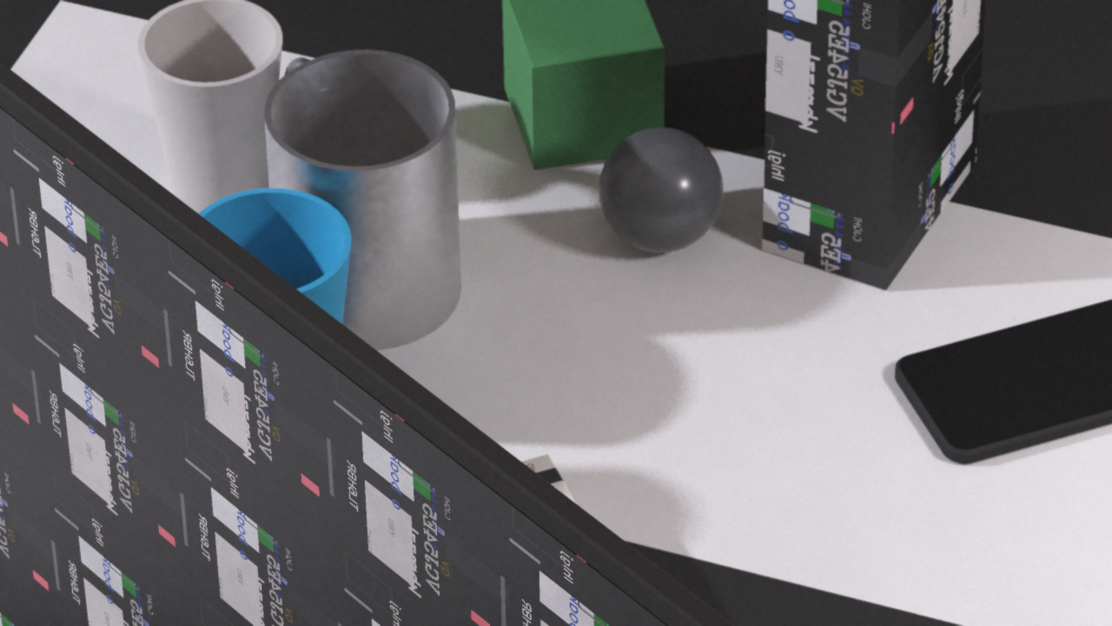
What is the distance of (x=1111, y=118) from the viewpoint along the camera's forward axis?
219.0 cm

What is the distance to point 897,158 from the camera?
2054 millimetres

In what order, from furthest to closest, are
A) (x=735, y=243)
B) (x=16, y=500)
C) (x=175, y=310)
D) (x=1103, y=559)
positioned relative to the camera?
1. (x=735, y=243)
2. (x=1103, y=559)
3. (x=16, y=500)
4. (x=175, y=310)

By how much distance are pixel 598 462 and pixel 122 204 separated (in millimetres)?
629

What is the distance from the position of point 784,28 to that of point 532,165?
183 millimetres

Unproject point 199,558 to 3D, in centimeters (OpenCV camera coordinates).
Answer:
(-11.4, 7.9, 149.1)

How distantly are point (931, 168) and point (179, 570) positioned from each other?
68.1 centimetres

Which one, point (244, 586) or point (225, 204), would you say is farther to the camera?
point (225, 204)

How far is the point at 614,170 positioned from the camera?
82.40 inches

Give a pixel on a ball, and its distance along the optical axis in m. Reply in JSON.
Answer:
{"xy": [660, 189], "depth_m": 2.081}

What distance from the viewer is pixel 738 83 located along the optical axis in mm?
2213

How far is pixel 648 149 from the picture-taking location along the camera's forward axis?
82.20 inches

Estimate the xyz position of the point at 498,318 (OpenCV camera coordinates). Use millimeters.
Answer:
(-26, 3, 2088)

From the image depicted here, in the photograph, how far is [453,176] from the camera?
204.7 centimetres

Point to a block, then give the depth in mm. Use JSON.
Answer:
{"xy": [581, 76], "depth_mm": 2133}

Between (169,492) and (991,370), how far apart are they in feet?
2.117

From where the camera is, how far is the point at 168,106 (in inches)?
82.62

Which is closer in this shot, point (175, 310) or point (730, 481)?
point (175, 310)

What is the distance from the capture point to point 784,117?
2.063 meters
